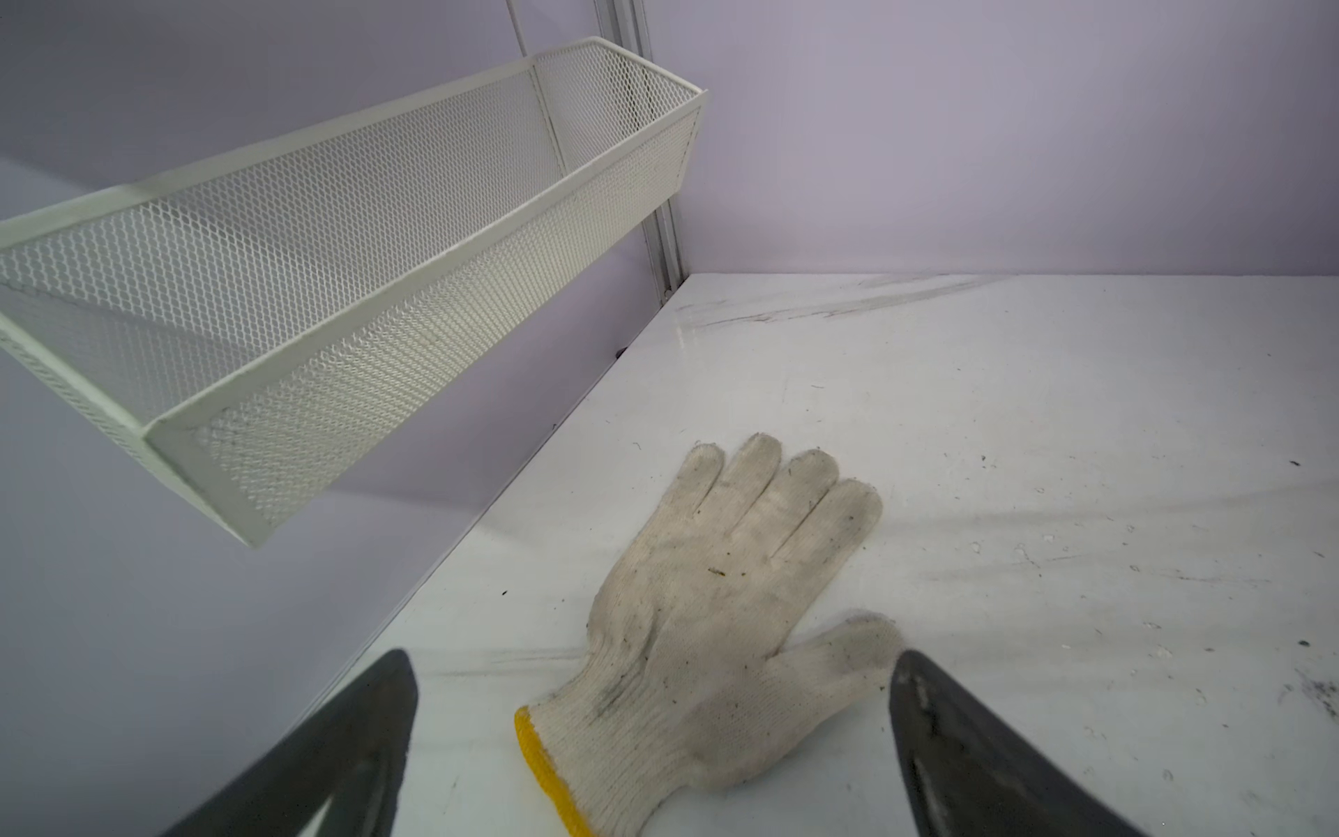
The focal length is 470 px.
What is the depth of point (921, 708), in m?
0.085
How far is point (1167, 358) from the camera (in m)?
0.298
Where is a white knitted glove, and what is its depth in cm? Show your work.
Location: (685, 704)
Edges: (605, 581), (818, 723)
Size in the image = √((818 - 605)² + (723 - 581)²) = 256 px
Real size ≈ 12.1 cm
Distance from the camera = focal length × real size / size in the image = 470 × 12.1 / 256 = 22.2 cm
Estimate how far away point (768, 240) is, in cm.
53.1
